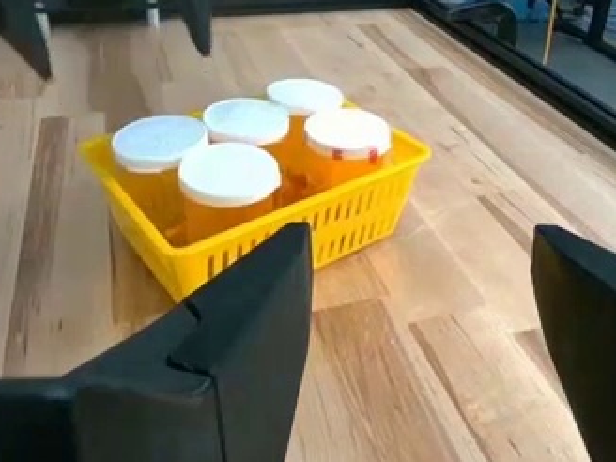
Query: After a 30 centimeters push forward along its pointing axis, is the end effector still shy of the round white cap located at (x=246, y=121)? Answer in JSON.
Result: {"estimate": false}
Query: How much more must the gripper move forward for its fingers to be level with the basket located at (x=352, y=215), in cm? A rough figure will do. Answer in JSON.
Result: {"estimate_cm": 18}
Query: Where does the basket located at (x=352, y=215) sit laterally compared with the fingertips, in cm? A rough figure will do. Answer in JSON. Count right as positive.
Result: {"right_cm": -2}
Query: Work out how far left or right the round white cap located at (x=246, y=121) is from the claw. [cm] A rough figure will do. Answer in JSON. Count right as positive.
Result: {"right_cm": -8}
